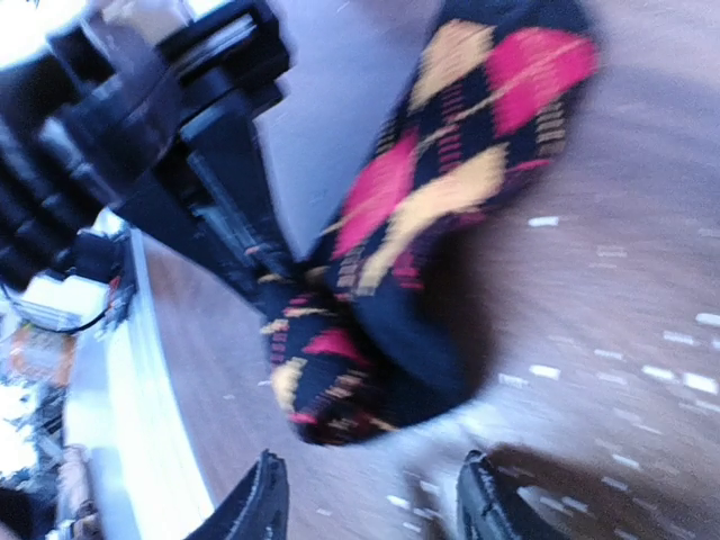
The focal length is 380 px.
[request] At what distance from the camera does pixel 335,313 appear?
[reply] 0.123m
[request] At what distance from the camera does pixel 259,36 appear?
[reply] 0.102m
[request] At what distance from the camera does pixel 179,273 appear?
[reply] 0.280m
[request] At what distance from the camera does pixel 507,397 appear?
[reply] 0.094m
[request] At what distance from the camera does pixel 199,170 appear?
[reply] 0.107m
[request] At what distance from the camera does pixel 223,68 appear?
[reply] 0.103m
